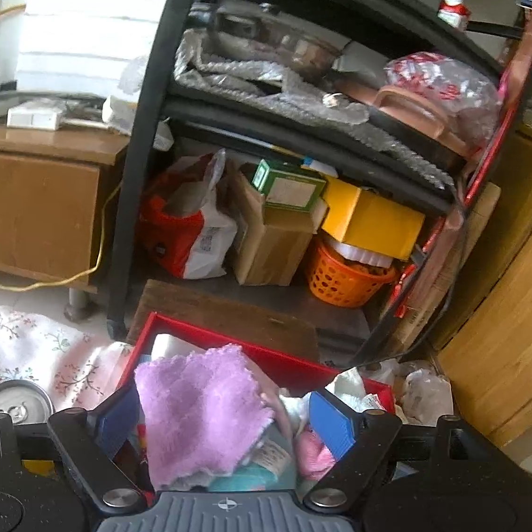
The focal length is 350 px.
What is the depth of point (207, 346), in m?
0.36
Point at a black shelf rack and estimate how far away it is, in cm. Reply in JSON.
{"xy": [134, 184], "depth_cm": 49.8}
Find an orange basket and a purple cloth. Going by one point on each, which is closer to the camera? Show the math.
Orange basket: at (350, 278), depth: about 72.7 cm
Purple cloth: at (199, 410), depth: about 26.8 cm
Compare the depths: 26.8 < 72.7
Closer: purple cloth
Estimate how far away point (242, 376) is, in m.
0.28
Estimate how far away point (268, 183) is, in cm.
62.5
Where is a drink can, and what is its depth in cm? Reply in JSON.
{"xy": [16, 407], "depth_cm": 19.2}
